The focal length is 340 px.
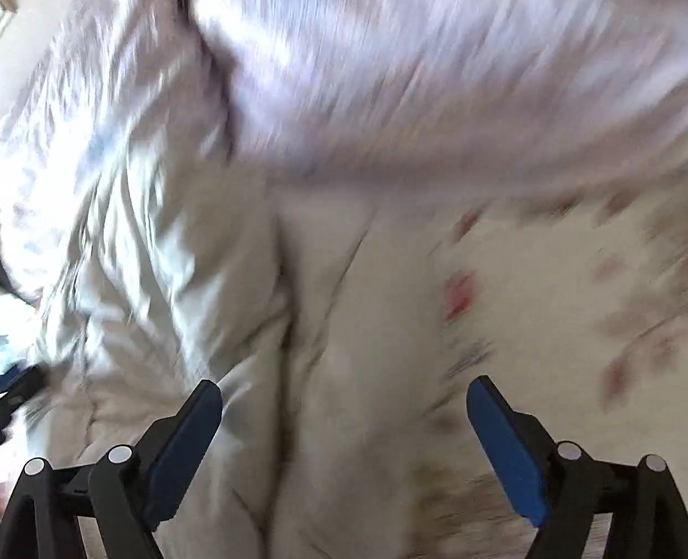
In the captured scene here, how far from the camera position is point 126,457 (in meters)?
0.06

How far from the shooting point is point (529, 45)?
0.617 feet

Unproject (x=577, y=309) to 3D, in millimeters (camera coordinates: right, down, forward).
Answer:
(148, 18, 182)

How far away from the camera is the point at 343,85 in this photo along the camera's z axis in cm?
25.9

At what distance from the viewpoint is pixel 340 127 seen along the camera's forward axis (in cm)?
28.4

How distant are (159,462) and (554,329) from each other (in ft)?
0.69

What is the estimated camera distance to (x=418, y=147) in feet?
0.86

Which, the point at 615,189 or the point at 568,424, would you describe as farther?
the point at 615,189

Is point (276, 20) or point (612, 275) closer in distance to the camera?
point (612, 275)

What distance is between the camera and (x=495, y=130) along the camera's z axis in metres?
0.25

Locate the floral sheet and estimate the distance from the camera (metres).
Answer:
[623, 317], 0.167 metres

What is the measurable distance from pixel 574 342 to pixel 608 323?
0.03 metres

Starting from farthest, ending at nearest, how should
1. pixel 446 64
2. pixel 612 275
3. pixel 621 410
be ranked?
pixel 446 64
pixel 612 275
pixel 621 410

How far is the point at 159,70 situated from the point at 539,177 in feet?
1.18

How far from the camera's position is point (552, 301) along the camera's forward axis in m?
0.19

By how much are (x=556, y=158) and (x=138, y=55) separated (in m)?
0.40

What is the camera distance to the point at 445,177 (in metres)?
0.24

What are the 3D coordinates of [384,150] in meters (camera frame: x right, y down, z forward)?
(0.033, -0.105, 0.266)
